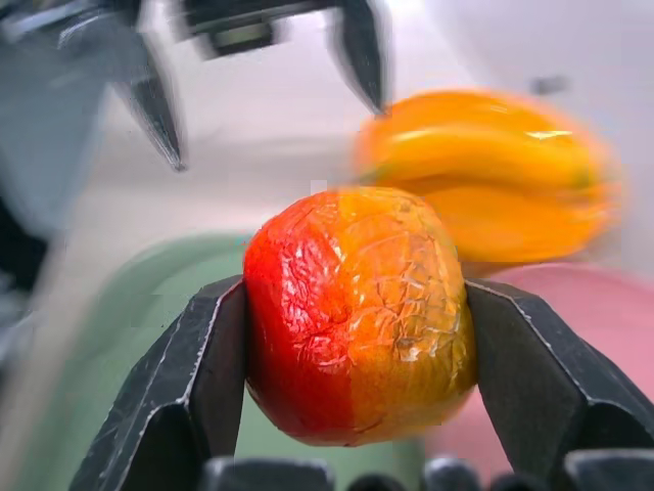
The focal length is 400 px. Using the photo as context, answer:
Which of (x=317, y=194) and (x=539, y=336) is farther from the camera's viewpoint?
(x=317, y=194)

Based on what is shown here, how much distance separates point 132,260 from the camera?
266 millimetres

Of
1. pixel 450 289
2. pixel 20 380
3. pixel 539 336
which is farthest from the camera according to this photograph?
pixel 20 380

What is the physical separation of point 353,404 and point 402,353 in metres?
0.01

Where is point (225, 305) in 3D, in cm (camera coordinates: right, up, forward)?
(-1.9, -1.2, 7.8)

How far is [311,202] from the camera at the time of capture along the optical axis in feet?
0.31

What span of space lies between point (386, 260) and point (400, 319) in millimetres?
13

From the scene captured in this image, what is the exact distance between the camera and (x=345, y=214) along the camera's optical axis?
9.0 centimetres

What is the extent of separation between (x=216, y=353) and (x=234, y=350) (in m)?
0.01

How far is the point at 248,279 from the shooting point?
0.09 meters

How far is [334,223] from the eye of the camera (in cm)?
8.8

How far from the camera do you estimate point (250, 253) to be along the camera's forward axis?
0.10 meters

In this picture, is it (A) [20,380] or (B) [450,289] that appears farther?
(A) [20,380]

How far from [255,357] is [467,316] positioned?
47 millimetres

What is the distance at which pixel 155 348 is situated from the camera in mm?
66

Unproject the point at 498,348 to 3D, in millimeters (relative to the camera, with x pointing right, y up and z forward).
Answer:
(35, -20, 79)

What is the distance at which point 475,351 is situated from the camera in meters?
0.09

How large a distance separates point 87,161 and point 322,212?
1.016 ft

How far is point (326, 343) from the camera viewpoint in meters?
0.08

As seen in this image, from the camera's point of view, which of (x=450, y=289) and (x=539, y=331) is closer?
(x=539, y=331)

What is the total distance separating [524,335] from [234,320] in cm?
5.4

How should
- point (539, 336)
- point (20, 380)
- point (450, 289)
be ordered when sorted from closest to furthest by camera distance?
1. point (539, 336)
2. point (450, 289)
3. point (20, 380)

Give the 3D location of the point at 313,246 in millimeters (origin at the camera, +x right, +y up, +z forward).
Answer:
(-2, 0, 86)
